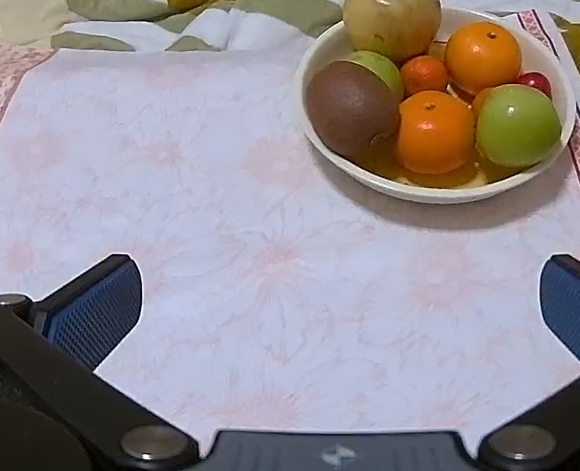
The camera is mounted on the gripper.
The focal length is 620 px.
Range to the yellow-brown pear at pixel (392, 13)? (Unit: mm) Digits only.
407
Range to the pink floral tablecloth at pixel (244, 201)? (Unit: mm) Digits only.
419
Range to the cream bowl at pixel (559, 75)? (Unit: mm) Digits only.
417
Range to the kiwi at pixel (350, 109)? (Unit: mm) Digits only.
376
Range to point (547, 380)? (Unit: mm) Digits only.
325
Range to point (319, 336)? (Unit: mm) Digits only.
358
